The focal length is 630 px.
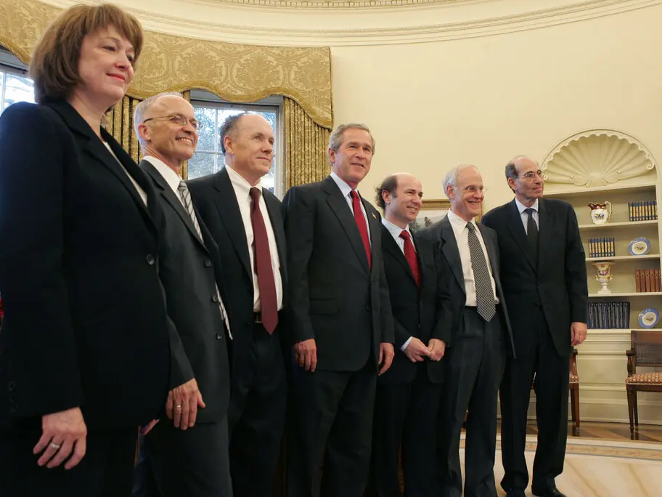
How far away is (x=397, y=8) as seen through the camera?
686 centimetres

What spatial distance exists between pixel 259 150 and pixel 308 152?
4165mm

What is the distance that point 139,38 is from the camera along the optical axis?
135 cm

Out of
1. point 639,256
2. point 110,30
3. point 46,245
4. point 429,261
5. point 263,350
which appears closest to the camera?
point 46,245

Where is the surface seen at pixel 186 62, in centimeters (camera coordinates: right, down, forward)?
(-145, -186, 628)

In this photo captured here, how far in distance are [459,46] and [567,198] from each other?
196 cm

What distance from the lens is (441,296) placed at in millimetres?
2978

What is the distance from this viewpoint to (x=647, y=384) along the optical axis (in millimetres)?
5058

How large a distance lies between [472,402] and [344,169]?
1.27 m

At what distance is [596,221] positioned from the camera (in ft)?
20.3

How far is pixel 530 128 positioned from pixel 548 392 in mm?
3879

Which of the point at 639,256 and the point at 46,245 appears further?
the point at 639,256

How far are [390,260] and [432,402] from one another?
2.24 ft

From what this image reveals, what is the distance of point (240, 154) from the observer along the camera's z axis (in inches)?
93.7

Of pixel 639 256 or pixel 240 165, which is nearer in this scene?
pixel 240 165

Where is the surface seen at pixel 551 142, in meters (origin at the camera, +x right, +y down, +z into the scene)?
(2.21, -1.06, 6.28)

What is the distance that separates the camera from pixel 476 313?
9.89ft

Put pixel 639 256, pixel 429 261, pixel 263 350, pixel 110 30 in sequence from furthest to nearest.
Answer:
1. pixel 639 256
2. pixel 429 261
3. pixel 263 350
4. pixel 110 30

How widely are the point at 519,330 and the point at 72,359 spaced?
253 cm

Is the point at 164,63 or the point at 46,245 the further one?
the point at 164,63

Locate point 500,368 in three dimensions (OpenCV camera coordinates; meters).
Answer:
(0.82, 0.58, 3.04)

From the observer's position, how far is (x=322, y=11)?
6.89 meters

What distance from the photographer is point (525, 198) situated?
333 centimetres
